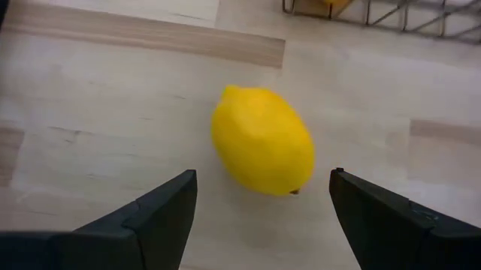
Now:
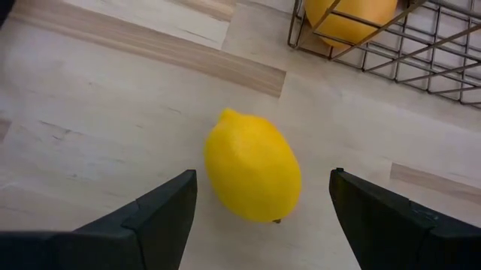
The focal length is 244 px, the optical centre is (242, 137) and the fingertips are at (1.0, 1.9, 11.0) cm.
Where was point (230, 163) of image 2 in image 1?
[237, 139]
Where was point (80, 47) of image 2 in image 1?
[76, 48]
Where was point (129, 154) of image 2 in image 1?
[140, 147]
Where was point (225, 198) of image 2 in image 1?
[237, 174]
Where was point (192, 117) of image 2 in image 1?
[197, 101]
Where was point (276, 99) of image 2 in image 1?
[278, 70]
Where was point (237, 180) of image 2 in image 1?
[247, 154]
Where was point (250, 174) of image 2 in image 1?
[259, 146]
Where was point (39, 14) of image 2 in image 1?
[30, 21]
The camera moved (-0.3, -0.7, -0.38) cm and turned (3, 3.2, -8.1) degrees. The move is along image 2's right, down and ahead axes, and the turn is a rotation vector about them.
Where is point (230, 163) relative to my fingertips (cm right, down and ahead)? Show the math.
In image 1: (237, 139)
Lens distortion: small
With the camera's turn undone = (237, 139) rotated by (-3, -3.2, 8.1) degrees = (222, 150)
Parallax in y = 150 - 163 = -13 px
Pixels from centre = 150 - 137 = 13 px
Depth = (focal length × move down - pixels from centre × move ahead) / parallax = (244 × (-0.7) - 13 × (-0.38)) / (-13) = (-170.8 - (-4.94)) / (-13) = -165.86 / (-13) = 12.8 cm
Right of the camera = (x - centre x) × depth / focal length = (230 - 242) × 12.8 / 244 = -0.6 cm
Down from the camera = (y - centre y) × depth / focal length = (163 - 137) × 12.8 / 244 = 1.4 cm
Offset = (right, down, depth) - fingertips = (-0.6, 1.4, 12.8) - (1.0, 1.9, 11.0) = (-1.6, -0.5, 1.8) cm
Would the fingertips close on that exact spot? no
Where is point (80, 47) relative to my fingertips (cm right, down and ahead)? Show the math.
In image 1: (76, 48)
Lens distortion: small
With the camera's turn undone = (76, 48) rotated by (-3, -3.2, 8.1) degrees = (73, 35)
Parallax in y = 35 - 47 = -12 px
Pixels from centre = 35 - 137 = -102 px
Depth = (focal length × move down - pixels from centre × move ahead) / parallax = (244 × (-0.7) - (-102) × (-0.38)) / (-12) = (-170.8 - 38.76) / (-12) = -209.56 / (-12) = 17.5 cm
Right of the camera ≈ -11.8 cm
Down from the camera ≈ -6.5 cm
Offset = (right, down, depth) - fingertips = (-11.8, -6.5, 17.5) - (1.0, 1.9, 11.0) = (-12.8, -8.4, 6.5) cm
Would the fingertips close on that exact spot? no
